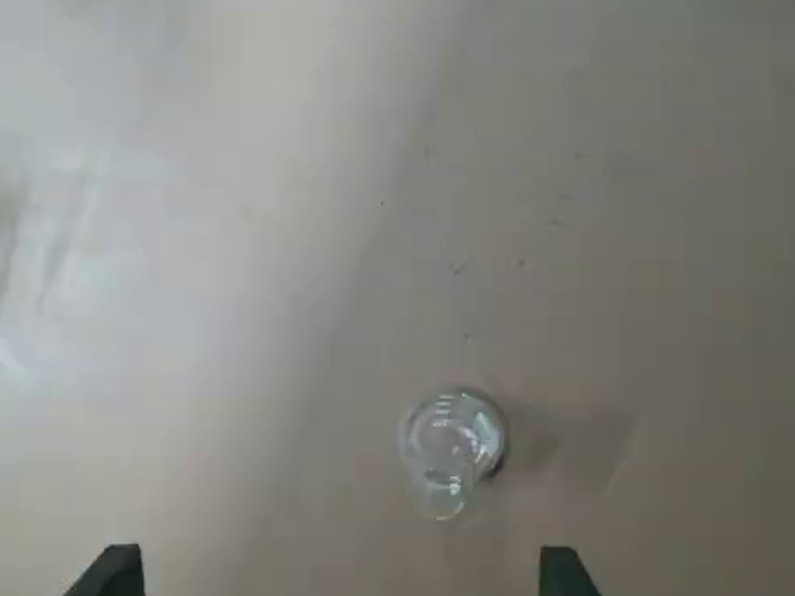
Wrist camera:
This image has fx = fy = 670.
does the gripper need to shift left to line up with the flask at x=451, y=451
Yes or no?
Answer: No
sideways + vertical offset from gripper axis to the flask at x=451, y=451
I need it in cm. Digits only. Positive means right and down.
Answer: 6.5, 10.8
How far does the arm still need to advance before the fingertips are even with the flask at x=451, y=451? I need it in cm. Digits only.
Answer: 41.2
